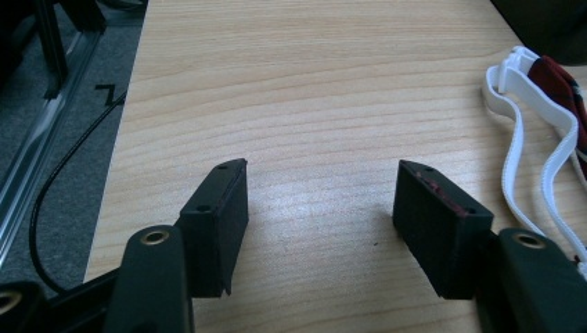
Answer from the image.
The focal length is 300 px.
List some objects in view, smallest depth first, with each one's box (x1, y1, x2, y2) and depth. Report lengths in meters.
1. dark red fabric: [529, 56, 587, 179]; 0.127 m
2. white elastic strap: [482, 47, 587, 279]; 0.132 m

